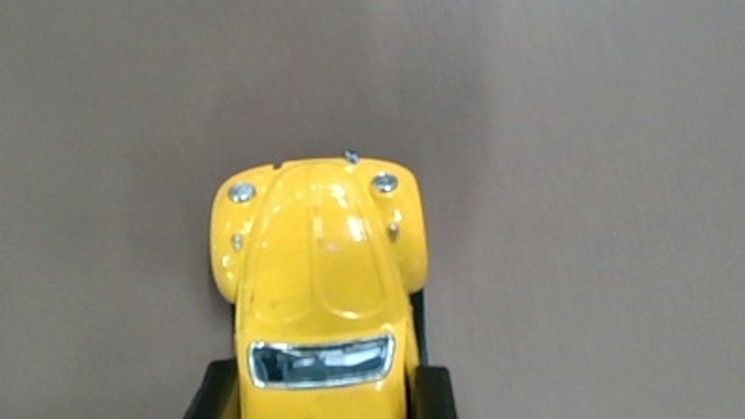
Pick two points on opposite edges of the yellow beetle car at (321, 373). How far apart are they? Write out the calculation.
True span ~ 3.6 cm
Edge pixels: (238, 373), (415, 373)
Apparent span = 415 - 238 = 177 px
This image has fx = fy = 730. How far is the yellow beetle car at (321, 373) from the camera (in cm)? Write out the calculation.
Depth = focal length * true span / apparent span = 730 * 3.6 / 177 = 14.8 cm
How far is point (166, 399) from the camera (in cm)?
18.4
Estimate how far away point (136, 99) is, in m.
0.179
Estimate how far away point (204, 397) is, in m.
0.141
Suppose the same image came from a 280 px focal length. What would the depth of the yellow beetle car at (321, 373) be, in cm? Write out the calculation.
Depth = focal length * true span / apparent span = 280 * 3.6 / 177 = 5.7 cm
